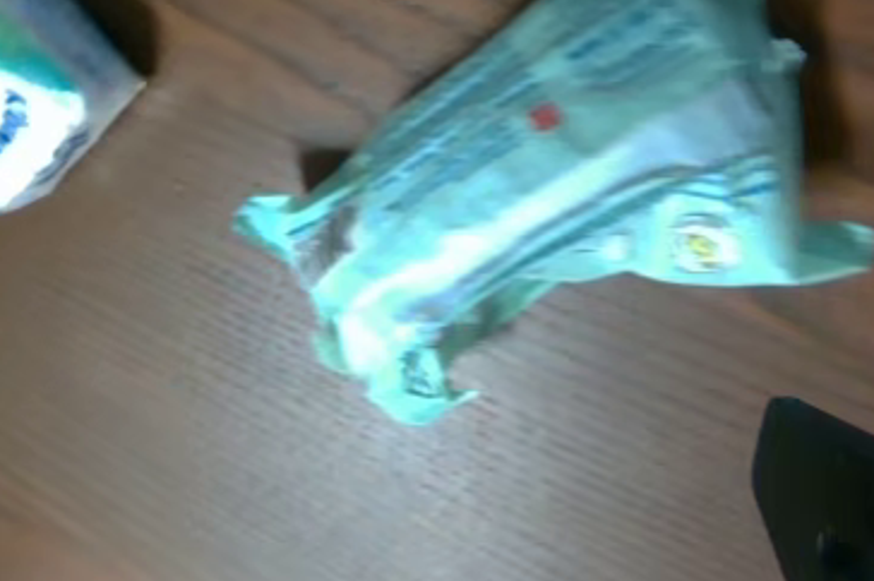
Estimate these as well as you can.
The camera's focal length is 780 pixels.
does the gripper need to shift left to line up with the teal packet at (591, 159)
No

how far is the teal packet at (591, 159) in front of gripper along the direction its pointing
About 60 mm

